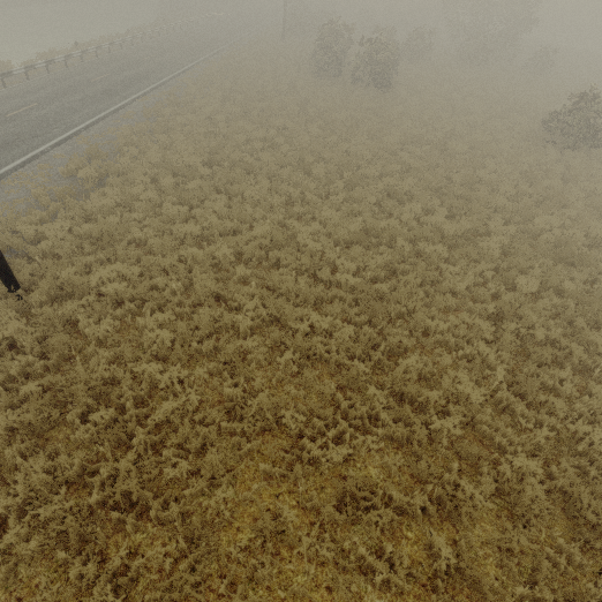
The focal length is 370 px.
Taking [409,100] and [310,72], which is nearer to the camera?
[409,100]

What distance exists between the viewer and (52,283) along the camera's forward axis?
8.99 m

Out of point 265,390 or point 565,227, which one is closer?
point 265,390

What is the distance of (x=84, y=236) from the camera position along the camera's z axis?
10690 mm

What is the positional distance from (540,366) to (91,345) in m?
10.0

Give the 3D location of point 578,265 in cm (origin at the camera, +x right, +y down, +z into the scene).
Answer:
(831, -107, 1141)

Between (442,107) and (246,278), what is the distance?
69.8 feet

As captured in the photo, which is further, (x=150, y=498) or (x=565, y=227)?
(x=565, y=227)

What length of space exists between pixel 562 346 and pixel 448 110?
1938 centimetres

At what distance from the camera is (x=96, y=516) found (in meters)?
5.64

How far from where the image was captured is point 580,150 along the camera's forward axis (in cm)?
1923

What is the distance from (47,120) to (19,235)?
1012 cm

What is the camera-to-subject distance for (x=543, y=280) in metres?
10.8

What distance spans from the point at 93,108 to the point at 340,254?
54.5 feet

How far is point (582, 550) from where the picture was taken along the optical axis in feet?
19.9

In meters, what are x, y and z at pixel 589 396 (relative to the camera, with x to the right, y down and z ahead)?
(6.10, 2.01, 8.13)

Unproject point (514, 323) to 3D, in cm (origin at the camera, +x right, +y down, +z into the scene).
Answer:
(510, 53, 907)

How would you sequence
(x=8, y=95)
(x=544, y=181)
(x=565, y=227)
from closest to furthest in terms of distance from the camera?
1. (x=565, y=227)
2. (x=544, y=181)
3. (x=8, y=95)

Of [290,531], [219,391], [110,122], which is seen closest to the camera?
[290,531]

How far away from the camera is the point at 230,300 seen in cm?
946

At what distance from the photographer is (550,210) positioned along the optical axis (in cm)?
1418
